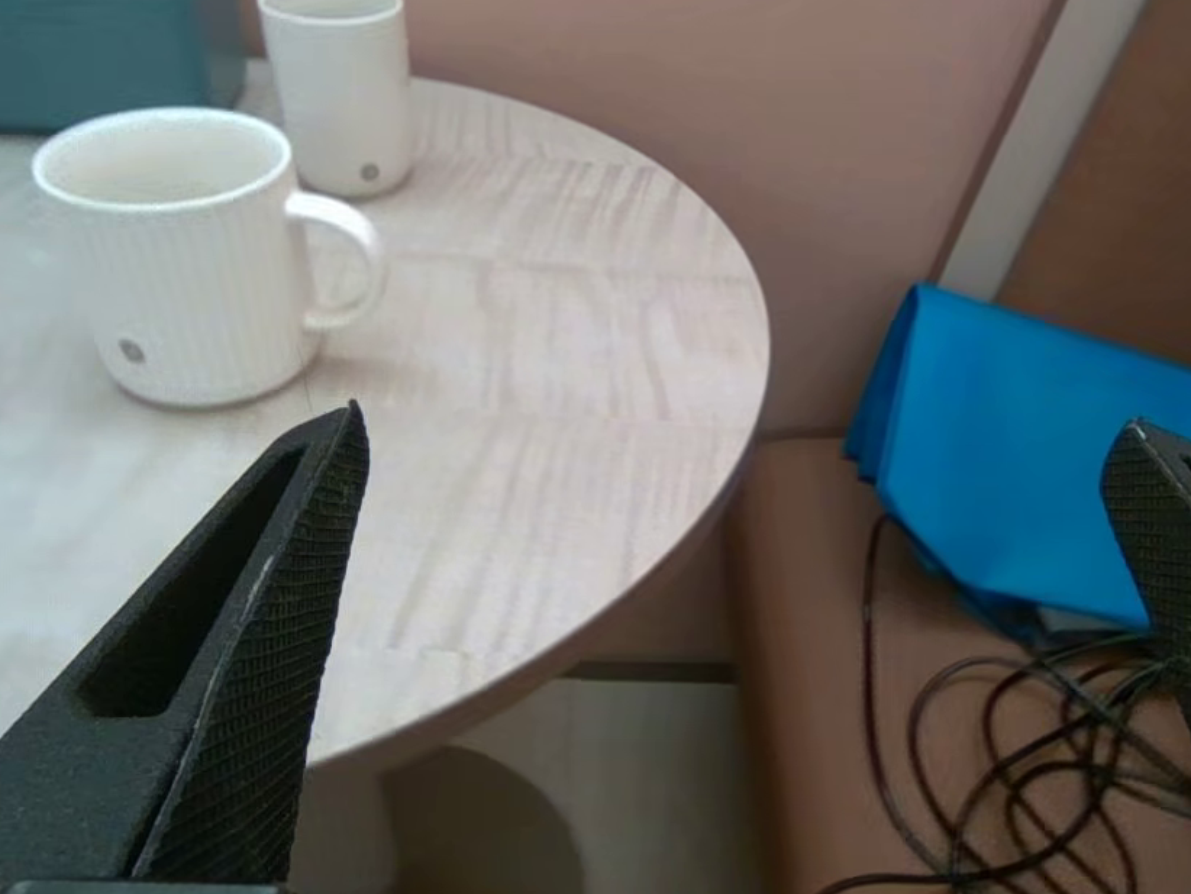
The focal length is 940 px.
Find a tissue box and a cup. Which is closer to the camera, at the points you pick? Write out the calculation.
Tissue box: pixel (52, 38), depth: about 51.6 cm
Cup: pixel (181, 219), depth: about 32.8 cm
Compare the depths: 32.8 < 51.6
Closer: cup
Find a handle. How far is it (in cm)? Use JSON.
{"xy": [309, 207], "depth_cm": 36.3}
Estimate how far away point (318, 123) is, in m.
0.503
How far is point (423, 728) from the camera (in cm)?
28.9
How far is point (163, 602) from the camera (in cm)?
8.4
